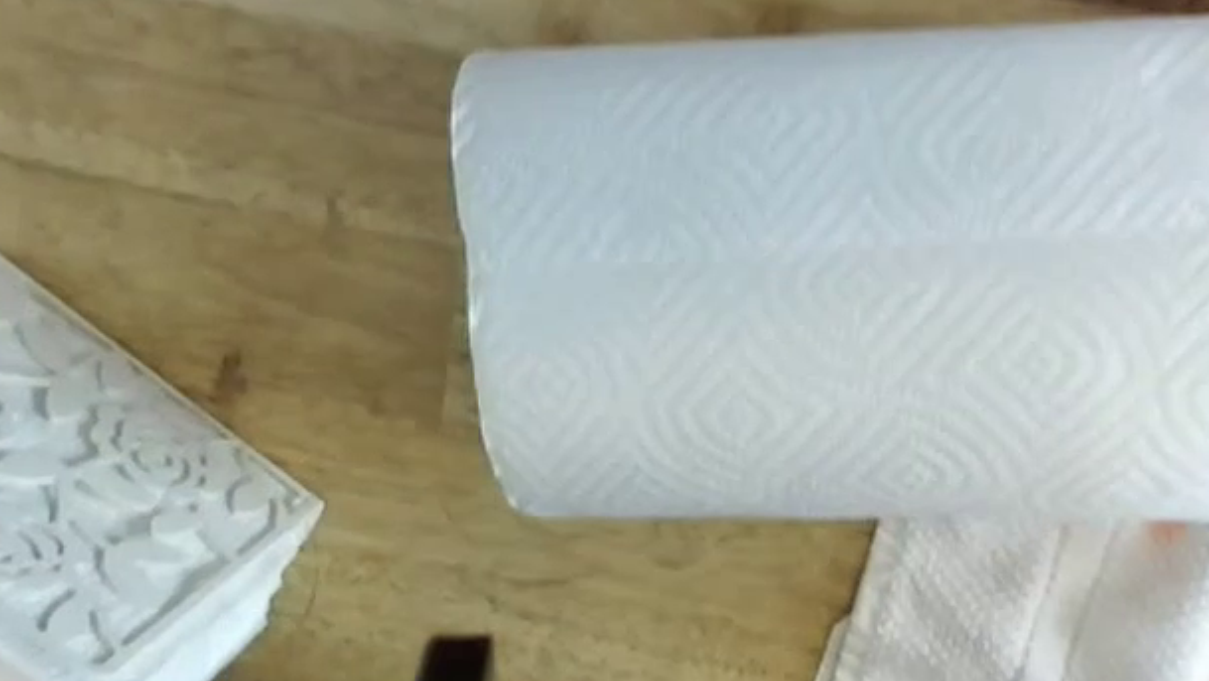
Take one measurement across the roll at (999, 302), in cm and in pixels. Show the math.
Actual size ~ 13.4 cm
Edges: (987, 30), (1010, 514)
Size in pixels = sqrt((1010 - 987)**2 + (514 - 30)**2) = 485 px
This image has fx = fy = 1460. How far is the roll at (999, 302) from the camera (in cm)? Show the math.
Depth = focal length * actual size / size in pixels = 1460 * 13.4 / 485 = 40.3 cm
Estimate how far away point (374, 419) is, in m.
0.53
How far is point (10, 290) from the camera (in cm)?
54.5
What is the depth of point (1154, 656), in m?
0.48
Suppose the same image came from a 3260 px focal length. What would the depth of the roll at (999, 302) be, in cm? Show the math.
Depth = focal length * actual size / size in pixels = 3260 * 13.4 / 485 = 90.1 cm
